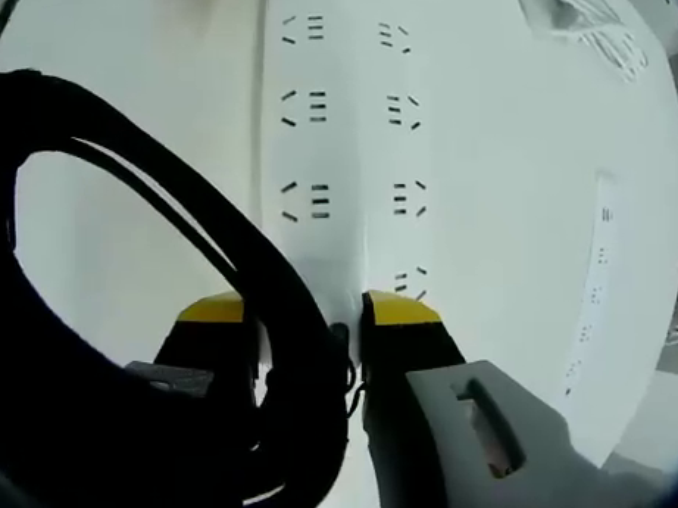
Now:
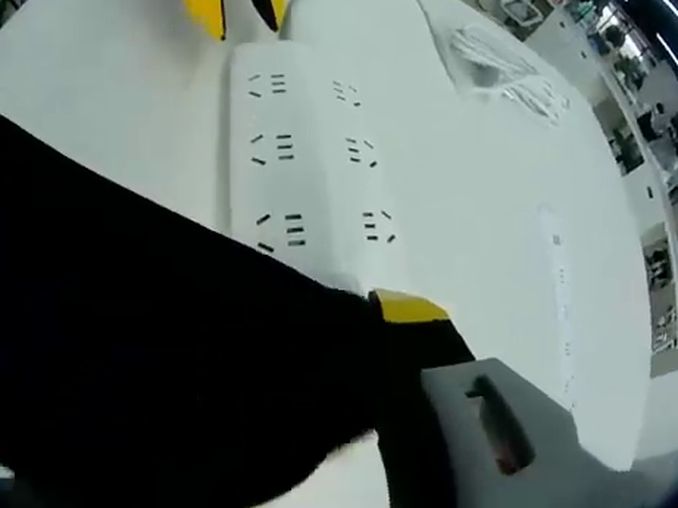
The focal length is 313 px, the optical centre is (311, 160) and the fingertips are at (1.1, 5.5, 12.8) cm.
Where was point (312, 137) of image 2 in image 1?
[348, 95]
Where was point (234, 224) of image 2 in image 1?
[262, 188]
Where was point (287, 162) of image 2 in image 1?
[318, 125]
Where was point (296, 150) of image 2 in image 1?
[328, 112]
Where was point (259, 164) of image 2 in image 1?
[289, 125]
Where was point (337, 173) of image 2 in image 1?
[371, 138]
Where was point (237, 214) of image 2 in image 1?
[264, 179]
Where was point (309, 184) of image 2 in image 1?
[339, 152]
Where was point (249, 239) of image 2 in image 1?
[273, 207]
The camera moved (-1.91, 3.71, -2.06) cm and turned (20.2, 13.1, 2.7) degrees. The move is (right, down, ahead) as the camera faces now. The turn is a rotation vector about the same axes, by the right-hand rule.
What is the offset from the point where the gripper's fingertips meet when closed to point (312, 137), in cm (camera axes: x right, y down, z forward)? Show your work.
Match in image 1: (348, 95)
Lens distortion: small
With the camera's turn undone = (348, 95) rotated by (-20.2, -13.1, -2.7) degrees = (275, 207)
Shift in y = 207 - 137 = 70 px
Pixels from centre = 207 - 160 = 47 px
Depth = (focal length * move down - pixels from centre * move ahead) / shift = (313 * 3.71 - 47 * (-2.06)) / 70 = (1161.23 - (-96.82)) / 70 = 1258.05 / 70 = 18.0 cm
Right of the camera = (x - centre x) * depth / focal length = (312 - 311) * 18.0 / 313 = 0.1 cm
Down from the camera = (y - centre y) * depth / focal length = (137 - 160) * 18.0 / 313 = -1.3 cm
Offset = (right, down, depth) - fingertips = (0.1, -1.3, 18.0) - (1.1, 5.5, 12.8) = (-1.0, -6.8, 5.2) cm
Between the fingers? no
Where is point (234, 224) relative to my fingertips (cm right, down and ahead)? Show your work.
Match in image 1: (262, 188)
Lens distortion: small
With the camera's turn undone = (262, 188) rotated by (-20.2, -13.1, -2.7) degrees = (179, 320)
Shift in y = 320 - 224 = 96 px
Pixels from centre = 320 - 160 = 160 px
Depth = (focal length * move down - pixels from centre * move ahead) / shift = (313 * 3.71 - 160 * (-2.06)) / 96 = (1161.23 - (-329.6)) / 96 = 1490.83 / 96 = 15.5 cm
Right of the camera ≈ -3.9 cm
Down from the camera ≈ 3.3 cm
Offset = (right, down, depth) - fingertips = (-3.9, 3.3, 15.5) - (1.1, 5.5, 12.8) = (-5.0, -2.2, 2.7) cm
Between the fingers? no
